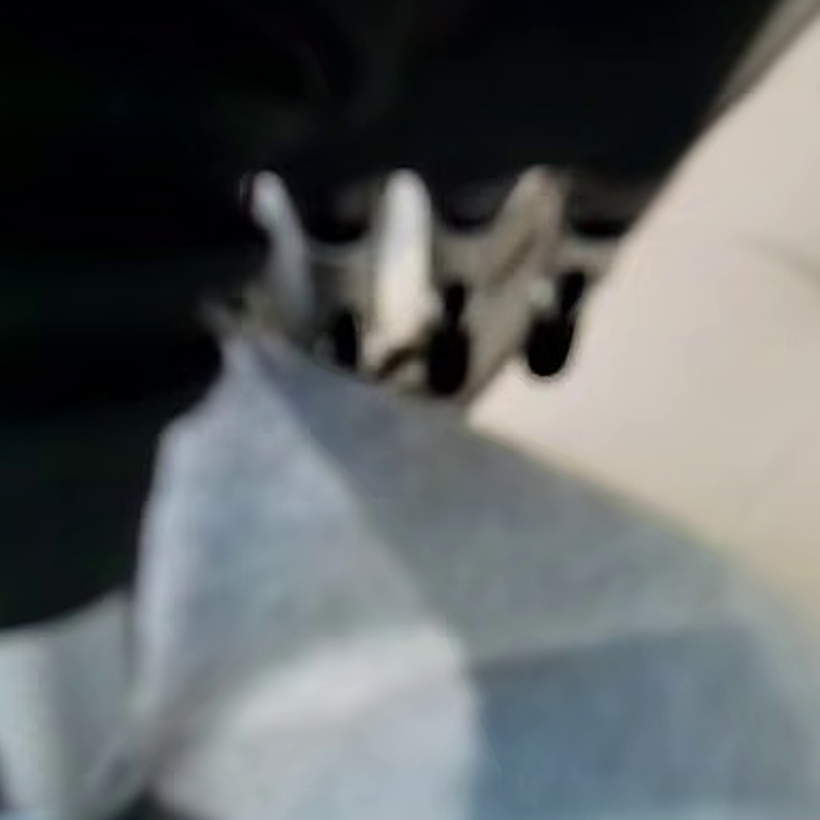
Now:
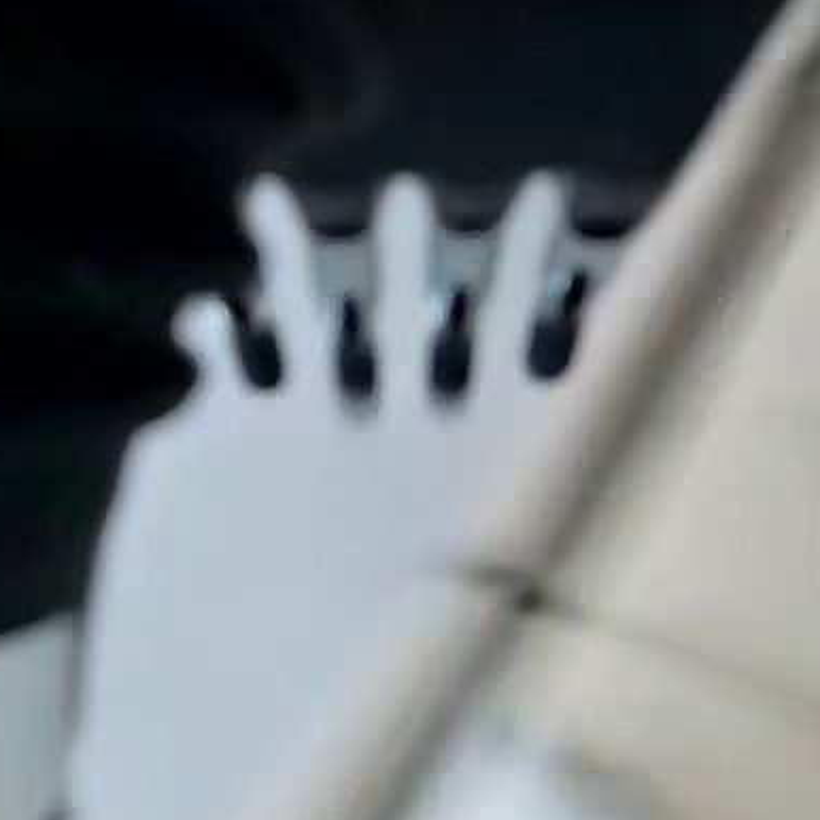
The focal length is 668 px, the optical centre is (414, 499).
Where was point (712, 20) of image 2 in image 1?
on the gripper
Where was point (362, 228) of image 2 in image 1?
on the gripper
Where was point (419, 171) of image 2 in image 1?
on the gripper
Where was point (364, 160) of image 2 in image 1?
on the gripper
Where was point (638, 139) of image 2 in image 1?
on the gripper
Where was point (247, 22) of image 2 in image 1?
on the gripper
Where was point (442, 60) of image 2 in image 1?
on the gripper
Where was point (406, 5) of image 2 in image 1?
on the gripper
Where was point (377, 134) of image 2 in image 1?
on the gripper
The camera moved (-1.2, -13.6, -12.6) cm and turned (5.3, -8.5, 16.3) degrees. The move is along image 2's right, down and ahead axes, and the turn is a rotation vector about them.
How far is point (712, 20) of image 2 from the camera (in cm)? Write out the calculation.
In image 1: it moves with the camera, so can't triangulate
Depth by eye: about 7.2 cm
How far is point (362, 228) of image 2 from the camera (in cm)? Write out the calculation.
In image 1: it moves with the camera, so can't triangulate
Depth by eye: about 11.9 cm
